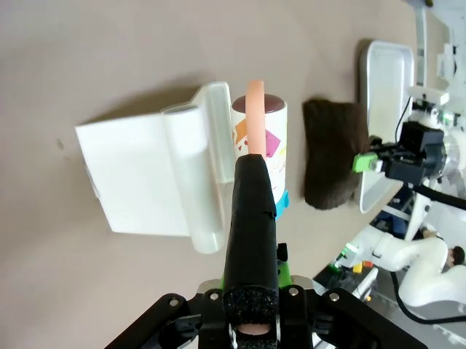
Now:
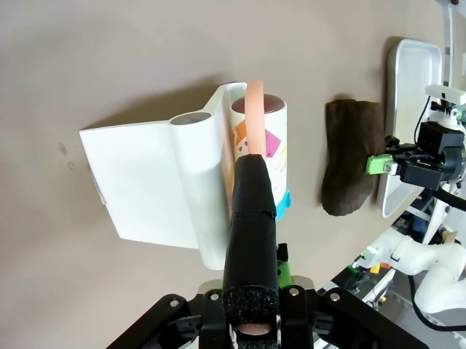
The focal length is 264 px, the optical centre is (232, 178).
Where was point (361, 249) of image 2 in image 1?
[342, 247]
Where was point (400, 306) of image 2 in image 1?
[386, 307]
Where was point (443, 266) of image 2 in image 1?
[425, 260]
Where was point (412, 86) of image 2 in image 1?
[384, 87]
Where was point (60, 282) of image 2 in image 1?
[53, 278]
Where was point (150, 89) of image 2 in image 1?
[140, 89]
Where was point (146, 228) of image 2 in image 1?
[138, 219]
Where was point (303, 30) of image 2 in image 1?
[279, 36]
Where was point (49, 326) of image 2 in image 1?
[42, 326]
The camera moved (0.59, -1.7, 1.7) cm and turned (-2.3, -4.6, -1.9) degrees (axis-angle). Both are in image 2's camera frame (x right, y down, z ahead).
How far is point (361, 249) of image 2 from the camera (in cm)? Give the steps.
Match in image 1: (342, 247)
Lens distortion: too large to triangulate
Depth by eye ≈ 55.0 cm
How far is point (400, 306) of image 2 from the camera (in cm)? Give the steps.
Match in image 1: (386, 307)
Lens distortion: too large to triangulate
Depth by eye ≈ 247.5 cm
